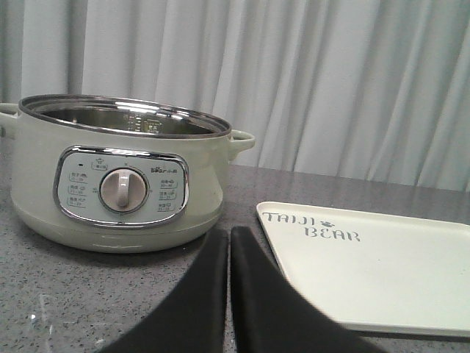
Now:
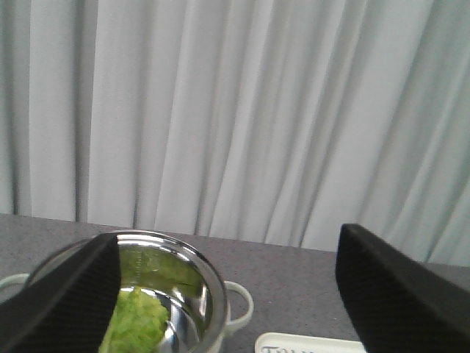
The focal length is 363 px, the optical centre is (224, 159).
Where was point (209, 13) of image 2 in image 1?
out of view
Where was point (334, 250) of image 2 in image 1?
[326, 174]
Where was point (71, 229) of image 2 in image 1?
hidden
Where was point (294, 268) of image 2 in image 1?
[287, 181]
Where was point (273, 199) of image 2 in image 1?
[263, 121]
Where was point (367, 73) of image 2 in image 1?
out of view
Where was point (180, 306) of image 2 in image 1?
hidden
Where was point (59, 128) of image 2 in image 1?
[50, 45]
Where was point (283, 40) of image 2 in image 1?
out of view
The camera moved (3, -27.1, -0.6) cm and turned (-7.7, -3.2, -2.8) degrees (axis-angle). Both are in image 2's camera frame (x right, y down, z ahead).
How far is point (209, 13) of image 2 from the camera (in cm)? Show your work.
In image 1: out of view, so can't triangulate
Depth ≈ 63.8 cm
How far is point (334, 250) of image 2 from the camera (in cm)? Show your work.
In image 1: (326, 174)
Lens distortion: small
Corrected for the turn = (326, 174) rotated by (7.7, 3.2, 2.8) degrees = (349, 131)
Disparity in y = 131 − 250 = -119 px
Pixels from centre = 131 − 159 = -28 px
Depth = (focal length × move down − pixels from centre × move ahead) ÷ disparity = (363 × (-27.1) − (-28) × (-0.6)) ÷ (-119) = (-9837.3 − 16.8) ÷ (-119) = -9854.1 ÷ (-119) = 82.8 cm
